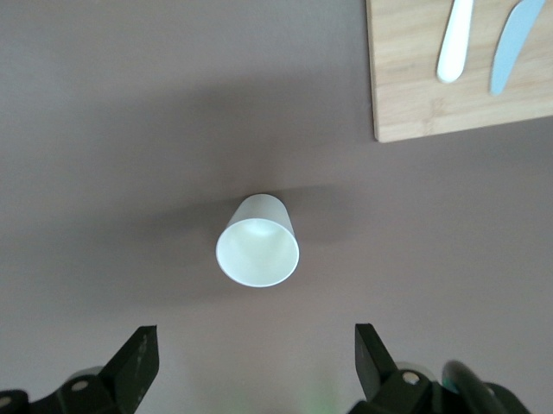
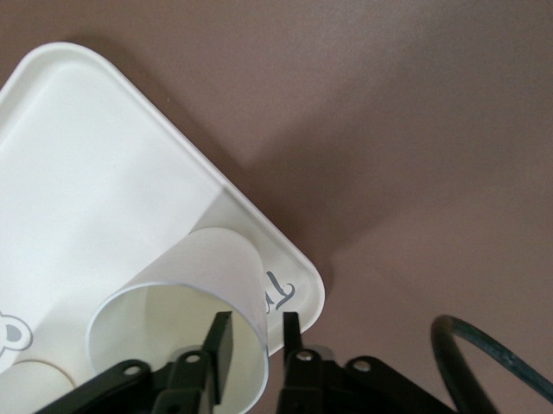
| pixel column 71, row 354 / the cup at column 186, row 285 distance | 18.6 cm. |
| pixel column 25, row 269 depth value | 22.3 cm. |
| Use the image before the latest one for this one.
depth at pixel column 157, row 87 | 32.1 cm. |
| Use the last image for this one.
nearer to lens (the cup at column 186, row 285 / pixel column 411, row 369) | The cup at column 186, row 285. |
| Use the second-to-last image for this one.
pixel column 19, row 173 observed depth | 36.0 cm. |
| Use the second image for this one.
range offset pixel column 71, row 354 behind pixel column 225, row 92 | 6.0 cm. |
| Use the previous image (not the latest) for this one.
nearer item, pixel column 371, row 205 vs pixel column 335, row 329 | Pixel column 371, row 205. |
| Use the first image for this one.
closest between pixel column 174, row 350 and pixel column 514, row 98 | Pixel column 514, row 98. |
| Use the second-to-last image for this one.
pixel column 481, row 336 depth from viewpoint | 45.2 cm. |
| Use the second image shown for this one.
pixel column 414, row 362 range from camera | 23.6 cm. |
